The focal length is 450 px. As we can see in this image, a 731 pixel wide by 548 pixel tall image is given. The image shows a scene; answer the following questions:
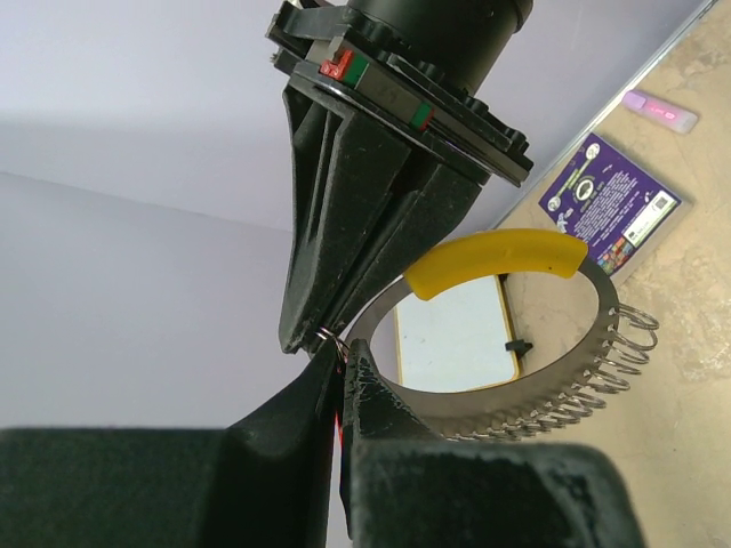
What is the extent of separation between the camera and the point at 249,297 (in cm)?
80.7

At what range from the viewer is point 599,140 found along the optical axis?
623mm

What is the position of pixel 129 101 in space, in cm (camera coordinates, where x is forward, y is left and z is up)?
(65.8, 36.2, 26.5)

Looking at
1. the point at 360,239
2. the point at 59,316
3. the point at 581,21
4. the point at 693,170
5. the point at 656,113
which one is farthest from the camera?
the point at 59,316

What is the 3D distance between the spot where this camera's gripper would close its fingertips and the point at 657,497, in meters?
0.512

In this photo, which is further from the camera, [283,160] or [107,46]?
[283,160]

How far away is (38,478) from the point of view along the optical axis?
0.030m

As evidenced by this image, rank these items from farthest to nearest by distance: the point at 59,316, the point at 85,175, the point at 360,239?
the point at 85,175 > the point at 59,316 > the point at 360,239

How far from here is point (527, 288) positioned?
73.6cm

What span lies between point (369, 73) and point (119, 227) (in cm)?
80.7

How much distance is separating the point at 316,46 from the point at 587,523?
149 millimetres

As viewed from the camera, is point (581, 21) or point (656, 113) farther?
point (581, 21)

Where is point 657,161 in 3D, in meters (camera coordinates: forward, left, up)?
(0.554, -0.361, 0.147)

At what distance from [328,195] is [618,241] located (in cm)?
54.8

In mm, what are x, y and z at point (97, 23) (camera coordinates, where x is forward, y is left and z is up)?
(557, 347, 323)

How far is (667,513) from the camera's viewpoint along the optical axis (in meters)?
0.471

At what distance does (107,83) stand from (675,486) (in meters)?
0.880

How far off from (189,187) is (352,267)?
0.763 m

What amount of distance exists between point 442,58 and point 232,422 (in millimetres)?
657

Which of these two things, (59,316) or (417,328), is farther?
(417,328)

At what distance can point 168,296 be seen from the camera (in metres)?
0.749

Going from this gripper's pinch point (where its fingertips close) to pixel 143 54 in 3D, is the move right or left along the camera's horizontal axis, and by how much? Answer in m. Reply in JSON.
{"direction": "left", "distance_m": 0.303}

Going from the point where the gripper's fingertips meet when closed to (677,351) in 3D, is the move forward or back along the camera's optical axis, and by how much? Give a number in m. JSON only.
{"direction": "forward", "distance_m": 0.342}

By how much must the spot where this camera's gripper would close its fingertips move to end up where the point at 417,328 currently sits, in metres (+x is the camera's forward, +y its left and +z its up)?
(0.679, -0.094, -0.069)

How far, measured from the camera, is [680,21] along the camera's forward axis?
0.587 m

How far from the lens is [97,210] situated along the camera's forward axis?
78.5 cm

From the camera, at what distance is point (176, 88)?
0.647 m
